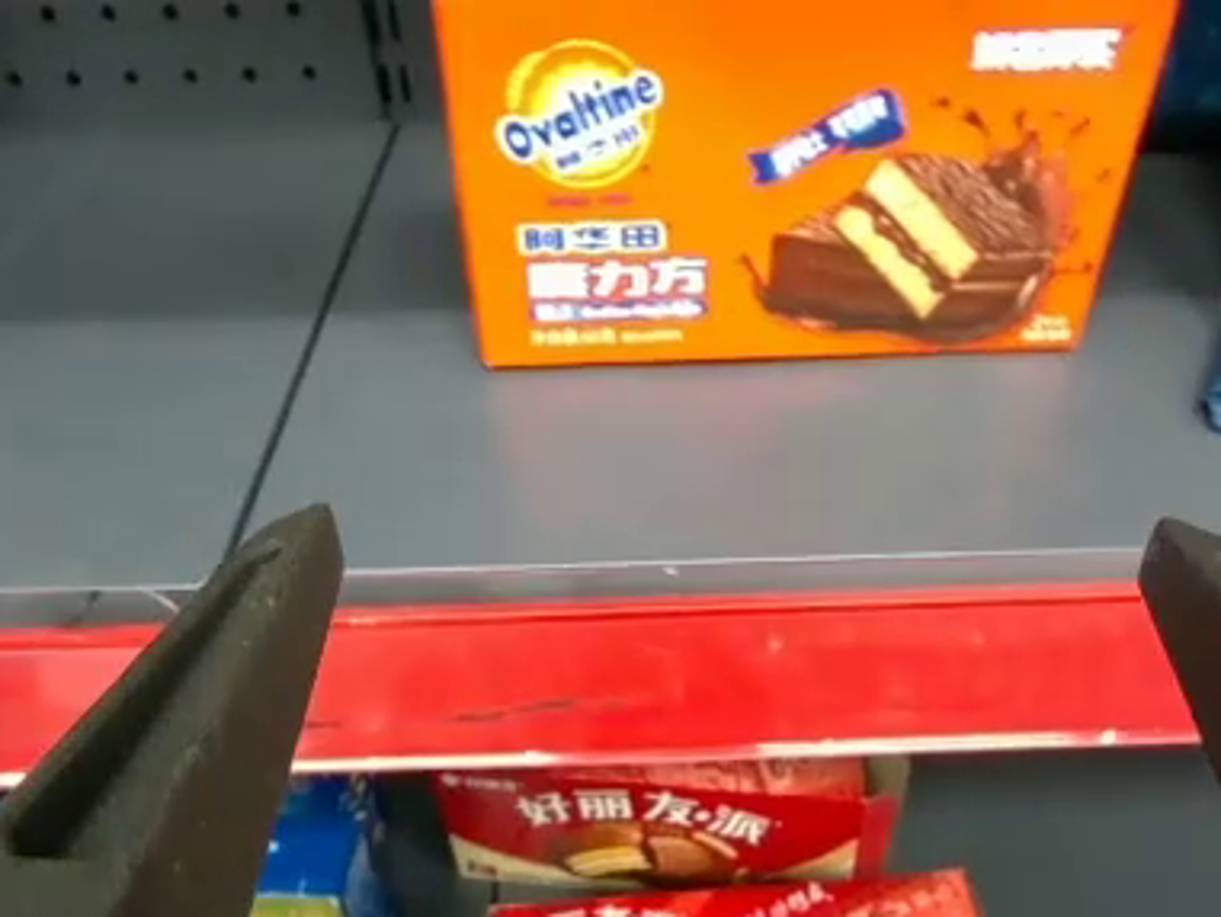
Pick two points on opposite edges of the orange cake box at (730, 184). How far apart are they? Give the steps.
Real size ≈ 17.8 cm
Edges: (453, 184), (1126, 184)
Size in pixels = 1126 - 453 = 673 px
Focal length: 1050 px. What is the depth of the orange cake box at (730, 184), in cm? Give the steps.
Depth = focal length · real size / size in pixels = 1050 · 17.8 / 673 = 27.8 cm
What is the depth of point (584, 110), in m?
0.261
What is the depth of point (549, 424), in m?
0.289
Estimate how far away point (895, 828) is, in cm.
65.0
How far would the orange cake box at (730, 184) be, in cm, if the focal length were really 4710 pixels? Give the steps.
Depth = focal length · real size / size in pixels = 4710 · 17.8 / 673 = 124.6 cm
